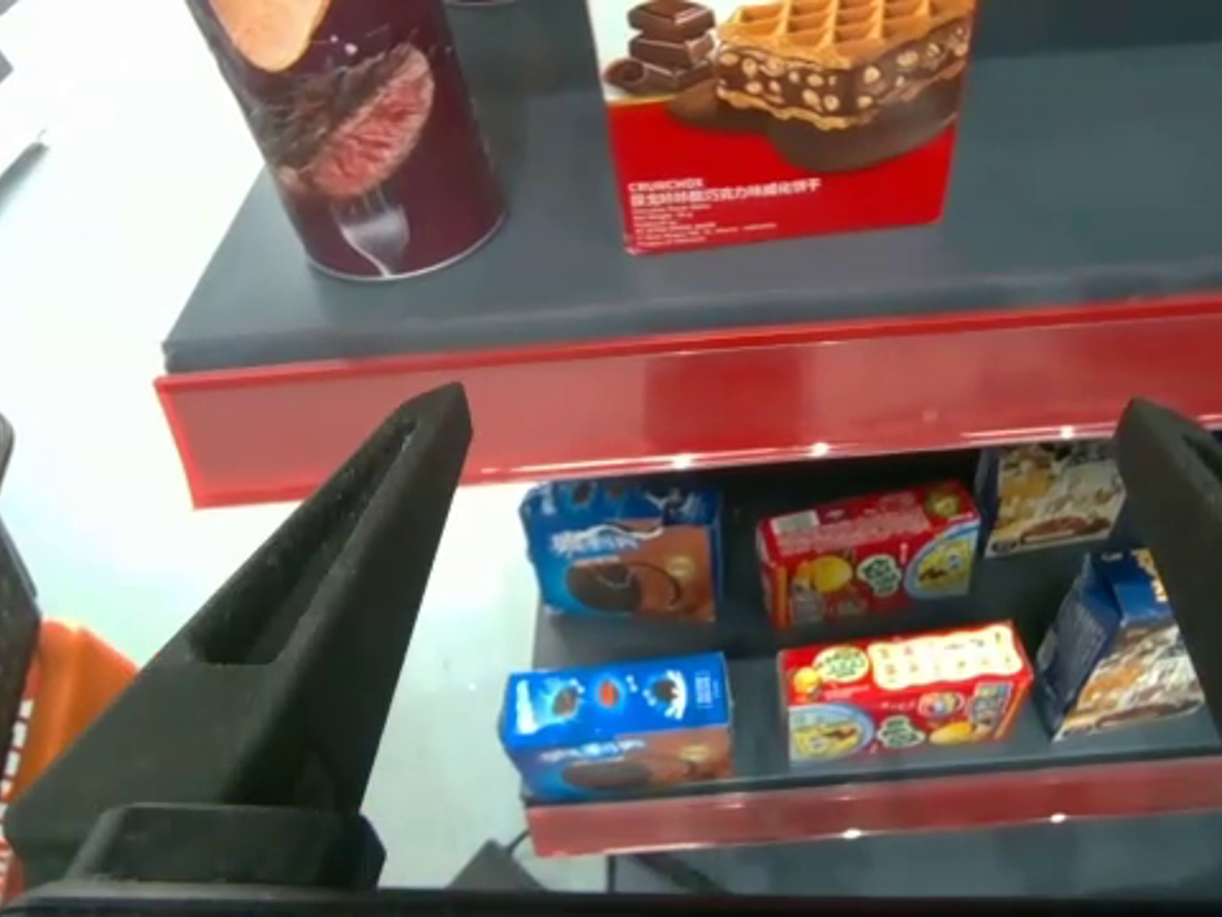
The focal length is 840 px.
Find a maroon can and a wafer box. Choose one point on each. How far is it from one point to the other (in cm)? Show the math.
Maroon can: pixel (337, 64), depth ~ 20.6 cm
Wafer box: pixel (785, 100), depth ~ 22.0 cm
Difference in the image plane ~ 11.3 cm
Depth difference = 22.0 - 20.6 = 1.4 cm
Straight-line distance = sqrt(difference in the image plane**2 + depth difference**2) = sqrt(11.3**2 + 1.4**2) = 11.4 cm
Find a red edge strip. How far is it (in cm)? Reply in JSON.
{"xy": [744, 396], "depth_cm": 24.0}
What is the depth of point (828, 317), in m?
0.240
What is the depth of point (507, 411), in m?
0.240
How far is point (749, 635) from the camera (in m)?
0.613
